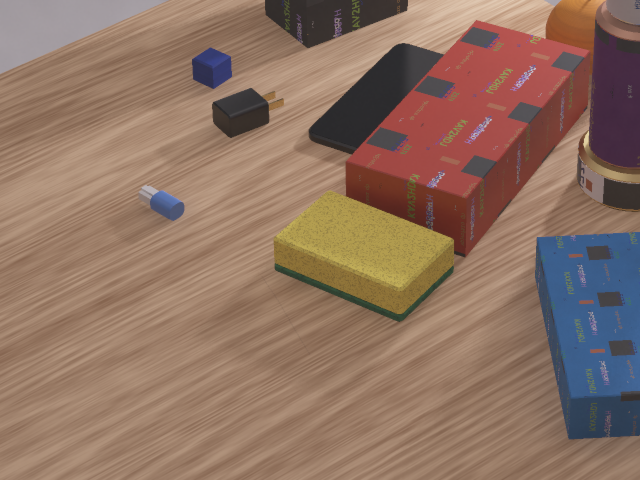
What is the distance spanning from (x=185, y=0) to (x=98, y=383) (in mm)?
507

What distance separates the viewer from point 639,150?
6.044 feet

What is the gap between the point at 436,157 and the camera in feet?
6.038

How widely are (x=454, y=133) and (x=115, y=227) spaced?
26.7 cm

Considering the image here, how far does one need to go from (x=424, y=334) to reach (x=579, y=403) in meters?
0.155

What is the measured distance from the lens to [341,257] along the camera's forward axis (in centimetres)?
178.7

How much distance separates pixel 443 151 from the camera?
1.846 m

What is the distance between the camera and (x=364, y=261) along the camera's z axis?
1.782m

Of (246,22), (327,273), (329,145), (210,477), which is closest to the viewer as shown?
(210,477)

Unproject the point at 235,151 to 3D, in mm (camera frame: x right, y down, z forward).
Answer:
(-67, -70, 1949)

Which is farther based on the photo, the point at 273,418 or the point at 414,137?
the point at 414,137

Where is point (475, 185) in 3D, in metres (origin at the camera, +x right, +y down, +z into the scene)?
(0.114, -0.040, 1.811)

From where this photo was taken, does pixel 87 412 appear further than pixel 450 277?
No

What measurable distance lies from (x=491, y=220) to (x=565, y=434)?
0.782ft

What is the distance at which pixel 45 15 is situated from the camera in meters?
3.485

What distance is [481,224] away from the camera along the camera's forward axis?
1843mm

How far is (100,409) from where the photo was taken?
170.6 cm
